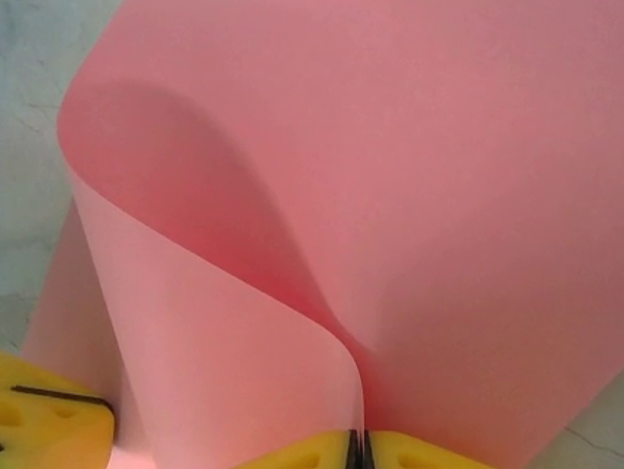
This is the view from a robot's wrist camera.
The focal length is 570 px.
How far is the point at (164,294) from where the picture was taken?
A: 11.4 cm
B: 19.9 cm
A
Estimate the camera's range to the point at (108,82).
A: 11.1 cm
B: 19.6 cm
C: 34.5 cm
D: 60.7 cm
A
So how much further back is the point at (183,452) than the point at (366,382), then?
2.6 cm.
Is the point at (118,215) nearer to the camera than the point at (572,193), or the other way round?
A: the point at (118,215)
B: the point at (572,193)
B
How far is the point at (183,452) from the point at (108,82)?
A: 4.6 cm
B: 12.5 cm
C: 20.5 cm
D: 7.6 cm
D
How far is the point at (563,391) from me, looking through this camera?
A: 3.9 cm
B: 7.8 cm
B
